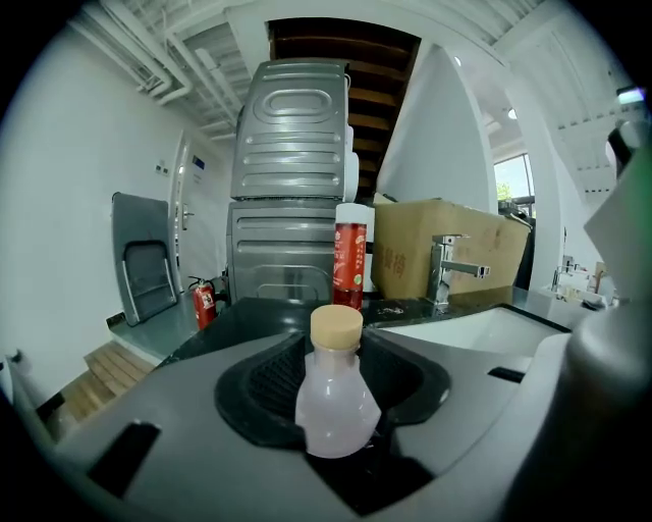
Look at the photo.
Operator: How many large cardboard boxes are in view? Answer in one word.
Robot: One
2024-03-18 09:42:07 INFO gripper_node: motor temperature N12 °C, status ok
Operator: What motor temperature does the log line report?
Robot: N12 °C
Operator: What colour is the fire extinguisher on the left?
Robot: Red
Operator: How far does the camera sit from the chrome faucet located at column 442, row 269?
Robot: It's roughly 31.7 cm from the lens.
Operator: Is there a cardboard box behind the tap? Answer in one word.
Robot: Yes
